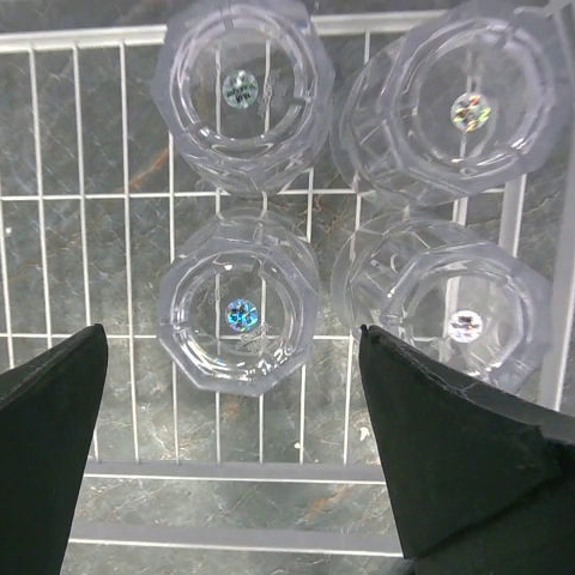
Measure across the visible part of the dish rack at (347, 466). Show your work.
Physical size ≈ 30.6 cm
Edges: (119, 28), (119, 478)
Size in the image = 478 − 28 = 450 px
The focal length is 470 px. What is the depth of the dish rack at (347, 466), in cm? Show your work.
Depth = focal length × physical size / size in the image = 470 × 30.6 / 450 = 32.0 cm
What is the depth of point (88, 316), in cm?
33.3
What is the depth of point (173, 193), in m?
0.31
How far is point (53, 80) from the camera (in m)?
0.30
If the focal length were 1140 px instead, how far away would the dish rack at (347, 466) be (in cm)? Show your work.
Depth = focal length × physical size / size in the image = 1140 × 30.6 / 450 = 77.5 cm
